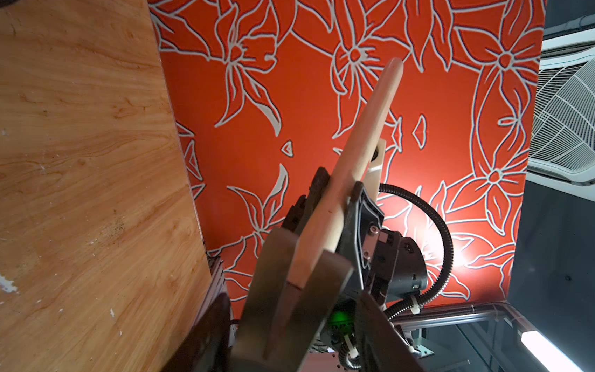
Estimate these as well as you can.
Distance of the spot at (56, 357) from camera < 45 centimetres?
yes
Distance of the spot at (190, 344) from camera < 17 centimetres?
yes
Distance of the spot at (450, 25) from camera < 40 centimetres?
no
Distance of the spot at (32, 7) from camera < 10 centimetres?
no
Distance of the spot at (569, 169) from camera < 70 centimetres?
no
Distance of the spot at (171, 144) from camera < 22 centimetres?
no
